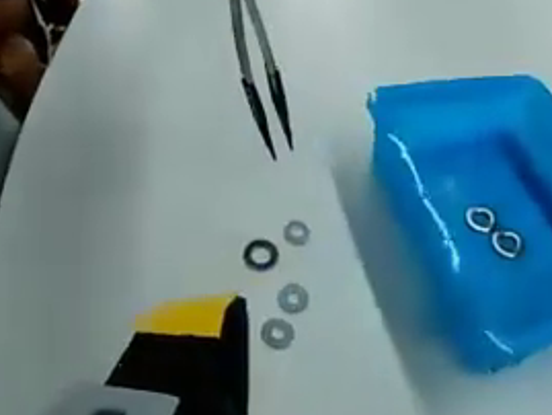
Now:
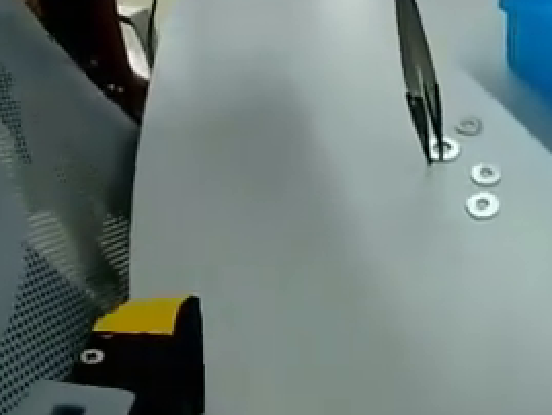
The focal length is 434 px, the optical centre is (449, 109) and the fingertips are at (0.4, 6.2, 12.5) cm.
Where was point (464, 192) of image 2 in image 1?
[265, 311]
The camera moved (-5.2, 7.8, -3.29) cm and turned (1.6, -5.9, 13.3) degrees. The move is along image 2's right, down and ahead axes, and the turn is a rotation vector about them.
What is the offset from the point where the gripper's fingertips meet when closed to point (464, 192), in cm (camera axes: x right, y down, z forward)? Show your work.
In image 1: (265, 311)
Lens distortion: too large to triangulate
Depth by eye: about 21.7 cm
Right of the camera = (x - centre x) * depth / focal length = (464 - 449) * 21.7 / 434 = 0.8 cm
Down from the camera = (y - centre y) * depth / focal length = (192 - 109) * 21.7 / 434 = 4.1 cm
Offset = (right, down, depth) - fingertips = (0.8, 4.1, 21.7) - (0.4, 6.2, 12.5) = (0.4, -2.1, 9.2) cm
Is that point where the fingertips would close? no
